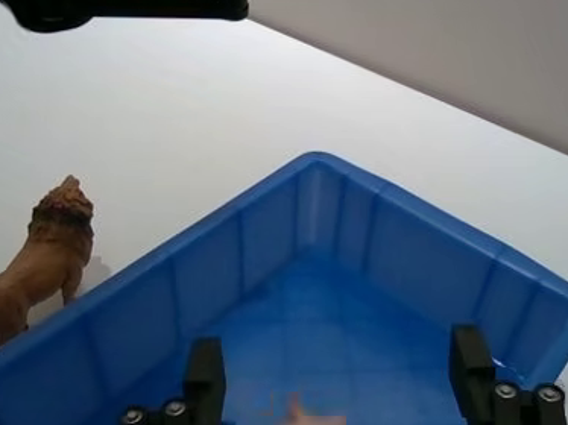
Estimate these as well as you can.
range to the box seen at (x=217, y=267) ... 0.32 m
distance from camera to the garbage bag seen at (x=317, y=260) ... no garbage bag in this image
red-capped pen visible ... 0
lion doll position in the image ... (x=34, y=273)
